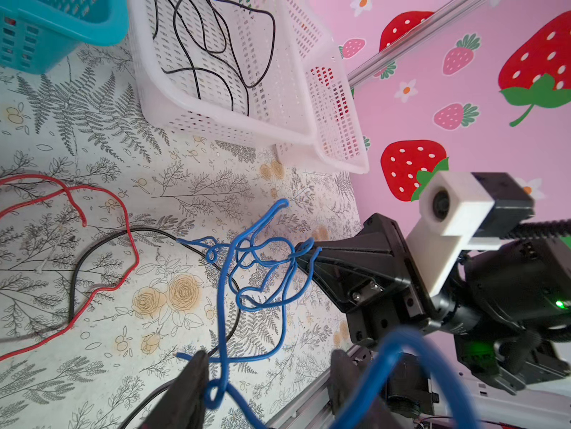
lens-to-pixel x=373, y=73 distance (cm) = 81.6
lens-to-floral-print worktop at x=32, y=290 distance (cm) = 17.6
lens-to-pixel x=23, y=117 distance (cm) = 19.9
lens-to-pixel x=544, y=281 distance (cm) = 17.9
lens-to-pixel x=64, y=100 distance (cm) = 22.6
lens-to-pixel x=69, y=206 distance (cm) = 20.8
